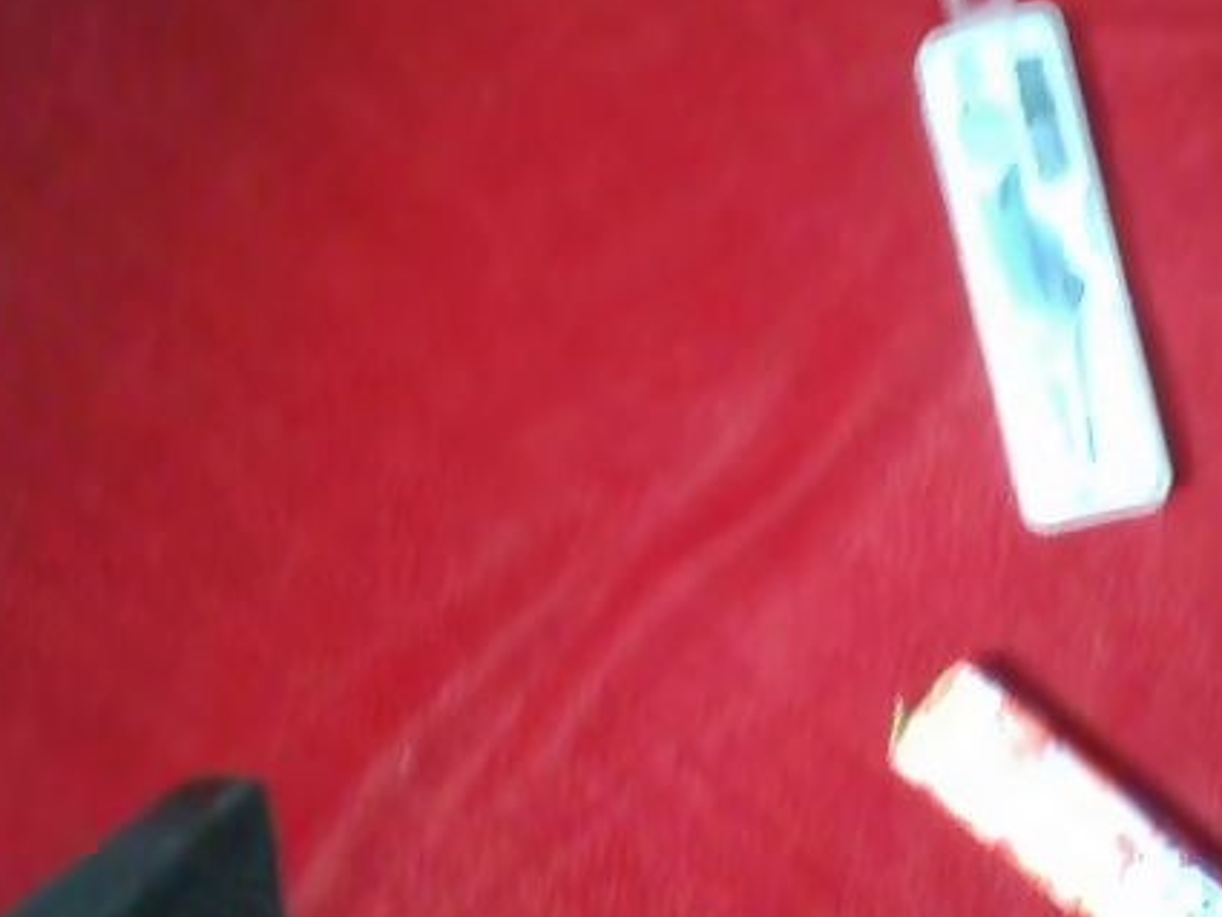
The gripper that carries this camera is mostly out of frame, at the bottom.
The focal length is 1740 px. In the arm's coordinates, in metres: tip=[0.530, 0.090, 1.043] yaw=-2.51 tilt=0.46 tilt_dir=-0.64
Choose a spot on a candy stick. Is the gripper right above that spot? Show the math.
Candy stick: pixel (1137, 886)
Where the gripper would land: (1038, 611)
Offset right in the image ≈ 0.023 m
Offset up in the image ≈ -0.064 m
Image right, in the arm's axes = (cos(yaw), sin(yaw)) = (cos(-2.51), sin(-2.51)) = (-0.807, -0.590)
Image up, in the arm's axes = (-sin(yaw), cos(yaw)) = (0.590, -0.807)
Move = offset right × image right + offset up × image up = 0.023 × (-0.807, -0.590) + (-0.064) × (0.590, -0.807) = (-0.056, 0.038) m
Target = tip + move = (0.530, 0.090) + (-0.056, 0.038) = (0.474, 0.128) m
Distance to move = √((-0.056)² + 0.038²) = 0.068 m
Lined up (within 0.02 m)? 0.068 ≥ 0.02, so no
